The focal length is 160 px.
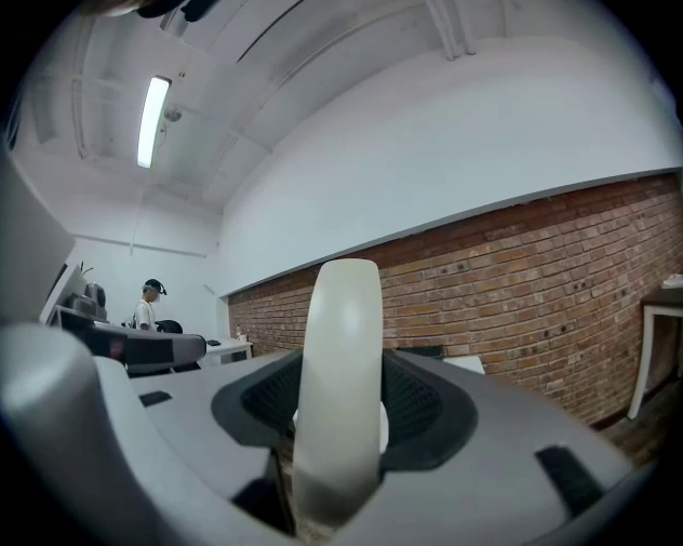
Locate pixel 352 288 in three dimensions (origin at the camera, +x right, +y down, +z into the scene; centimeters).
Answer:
(0.8, 1.0, 10.8)

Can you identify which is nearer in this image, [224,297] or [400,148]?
[400,148]

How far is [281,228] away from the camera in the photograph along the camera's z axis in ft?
4.549

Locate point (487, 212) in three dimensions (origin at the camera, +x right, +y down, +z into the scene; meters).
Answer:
(0.755, -0.310, 0.644)

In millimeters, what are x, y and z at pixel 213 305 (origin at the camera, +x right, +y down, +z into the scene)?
(-2203, 564, 2371)

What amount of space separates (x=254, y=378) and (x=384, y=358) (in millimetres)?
70

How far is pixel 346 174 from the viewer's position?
1.009 metres

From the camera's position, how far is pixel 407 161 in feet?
2.521

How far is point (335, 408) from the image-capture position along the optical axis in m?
0.075

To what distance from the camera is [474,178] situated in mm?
574

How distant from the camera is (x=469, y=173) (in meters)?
0.587

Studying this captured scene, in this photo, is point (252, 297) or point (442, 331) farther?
point (252, 297)

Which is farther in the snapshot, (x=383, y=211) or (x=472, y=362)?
(x=383, y=211)

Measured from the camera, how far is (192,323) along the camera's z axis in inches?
80.97

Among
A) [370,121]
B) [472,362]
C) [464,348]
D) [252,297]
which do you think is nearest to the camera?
[472,362]

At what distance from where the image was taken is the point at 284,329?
146.2cm

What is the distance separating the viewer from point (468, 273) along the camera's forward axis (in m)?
0.697

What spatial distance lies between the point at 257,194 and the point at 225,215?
4.567 ft

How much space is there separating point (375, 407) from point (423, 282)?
2.813 ft

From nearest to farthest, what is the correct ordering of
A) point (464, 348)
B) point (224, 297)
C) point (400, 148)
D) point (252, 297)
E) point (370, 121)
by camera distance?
point (464, 348) → point (400, 148) → point (370, 121) → point (252, 297) → point (224, 297)

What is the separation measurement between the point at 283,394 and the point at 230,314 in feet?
9.696

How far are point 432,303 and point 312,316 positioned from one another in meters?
0.856

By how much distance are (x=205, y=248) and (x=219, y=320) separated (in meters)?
1.343
